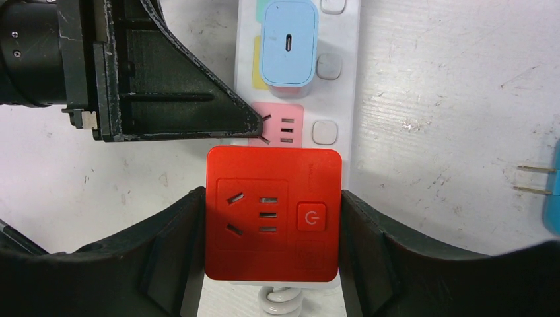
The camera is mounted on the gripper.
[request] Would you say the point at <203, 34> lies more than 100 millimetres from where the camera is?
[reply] yes
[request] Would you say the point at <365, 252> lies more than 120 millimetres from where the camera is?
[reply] no
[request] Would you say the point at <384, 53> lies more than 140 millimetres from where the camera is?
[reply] yes
